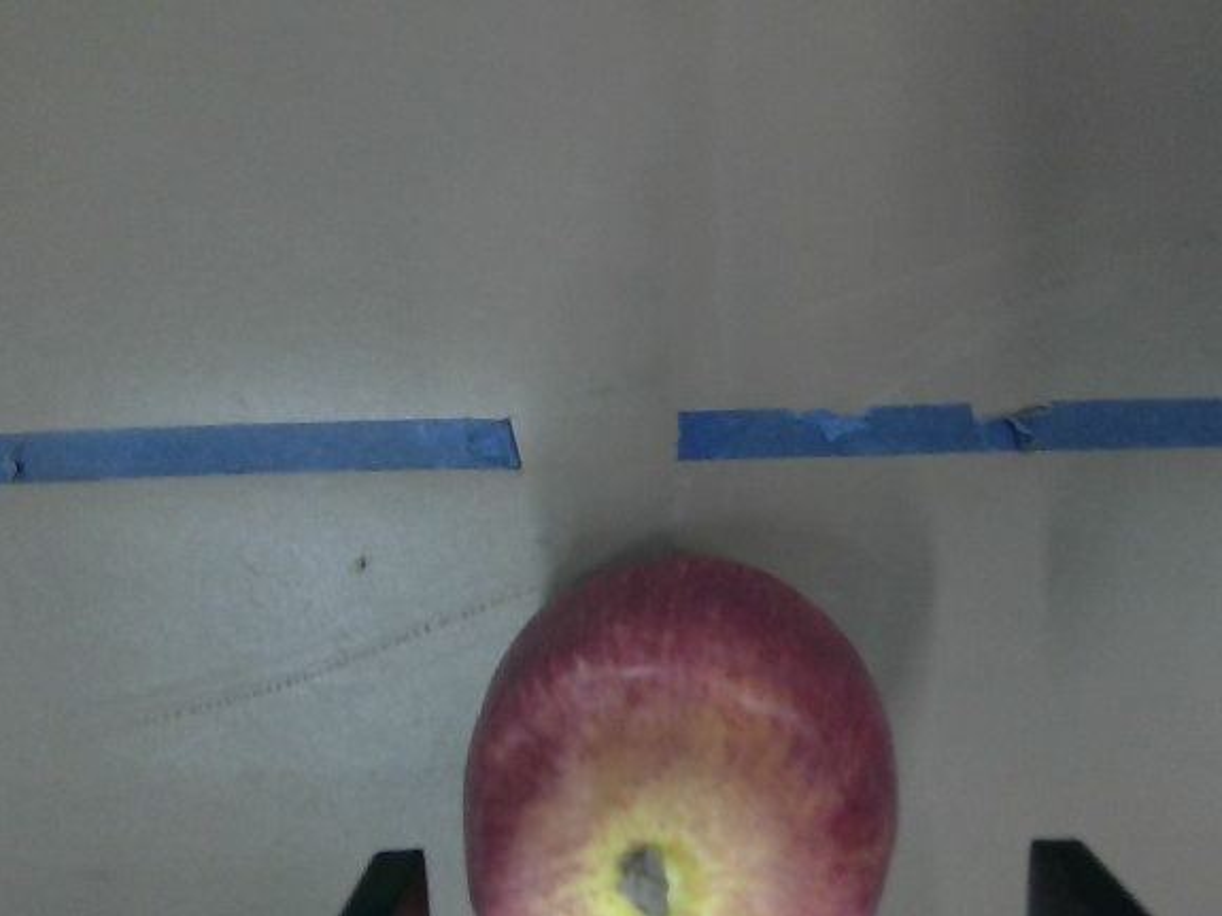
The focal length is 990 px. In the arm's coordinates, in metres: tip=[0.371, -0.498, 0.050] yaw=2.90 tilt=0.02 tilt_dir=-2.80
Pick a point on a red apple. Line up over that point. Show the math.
Red apple: pixel (679, 785)
Spot straight below the gripper: (721, 865)
Gap right in the image ≈ -0.006 m
Gap up in the image ≈ 0.018 m
Image right, in the arm's axes = (cos(yaw), sin(yaw)) = (cos(2.90), sin(2.90)) = (-0.971, 0.239)
Image up, in the arm's axes = (-sin(yaw), cos(yaw)) = (-0.239, -0.971)
Move = gap right × image right + gap up × image up = -0.006 × (-0.971, 0.239) + 0.018 × (-0.239, -0.971) = (0.002, -0.019) m
Target = tip + move = (0.371, -0.498) + (0.002, -0.019) = (0.373, -0.517) m
Distance to move = √(0.002² + (-0.019)²) = 0.019 m
Already lined up (within 0.02 m)? 0.019 < 0.02, so yes
